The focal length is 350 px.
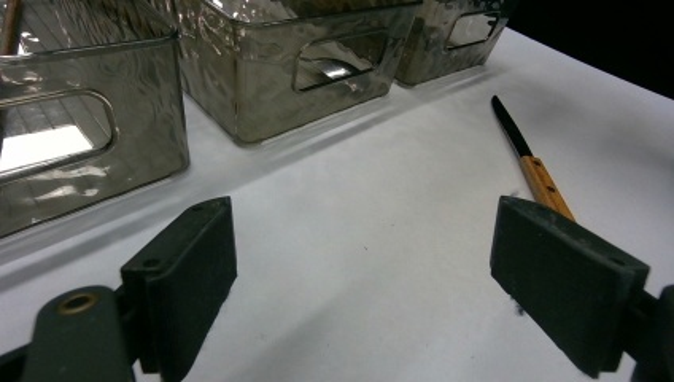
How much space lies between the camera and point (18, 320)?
0.125 m

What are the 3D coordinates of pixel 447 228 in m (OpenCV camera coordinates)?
(0.065, 0.022, 0.203)

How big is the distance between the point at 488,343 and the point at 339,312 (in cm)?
7.0

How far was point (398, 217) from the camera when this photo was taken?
0.661ft

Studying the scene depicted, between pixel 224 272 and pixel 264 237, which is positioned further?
pixel 264 237

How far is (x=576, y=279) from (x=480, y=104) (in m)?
0.287

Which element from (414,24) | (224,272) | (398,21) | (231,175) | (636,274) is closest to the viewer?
(636,274)

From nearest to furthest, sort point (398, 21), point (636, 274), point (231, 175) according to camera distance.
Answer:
point (636, 274), point (231, 175), point (398, 21)

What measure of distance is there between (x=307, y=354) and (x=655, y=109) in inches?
19.33

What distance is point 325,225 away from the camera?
18.7cm

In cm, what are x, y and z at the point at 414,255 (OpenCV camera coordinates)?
(4.1, 3.4, 18.4)

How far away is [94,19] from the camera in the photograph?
0.231 metres

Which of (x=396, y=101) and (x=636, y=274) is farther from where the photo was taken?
(x=396, y=101)

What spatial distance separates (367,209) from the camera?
20.2cm

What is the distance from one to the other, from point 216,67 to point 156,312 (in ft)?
0.538

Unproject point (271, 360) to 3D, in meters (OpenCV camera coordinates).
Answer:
(-0.026, 0.066, 0.134)

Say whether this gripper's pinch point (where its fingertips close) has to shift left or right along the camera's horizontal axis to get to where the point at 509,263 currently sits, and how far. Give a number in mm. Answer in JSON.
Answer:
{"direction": "right", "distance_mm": 34}

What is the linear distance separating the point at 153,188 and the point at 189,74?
0.086 meters

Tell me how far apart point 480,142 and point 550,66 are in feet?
0.815

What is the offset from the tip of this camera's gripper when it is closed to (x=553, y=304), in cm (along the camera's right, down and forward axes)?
(3.8, 1.7, -3.9)

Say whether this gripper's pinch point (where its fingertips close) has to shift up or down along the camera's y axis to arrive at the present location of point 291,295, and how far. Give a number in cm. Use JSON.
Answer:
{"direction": "down", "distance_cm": 3.9}

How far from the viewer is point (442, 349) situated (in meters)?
0.151

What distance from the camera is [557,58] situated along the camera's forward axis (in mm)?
456

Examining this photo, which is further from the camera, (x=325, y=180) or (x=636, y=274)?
(x=325, y=180)

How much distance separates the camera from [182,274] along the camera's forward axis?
67 mm

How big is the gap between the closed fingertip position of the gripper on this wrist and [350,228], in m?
0.077

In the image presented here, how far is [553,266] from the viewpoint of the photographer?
7.4 cm
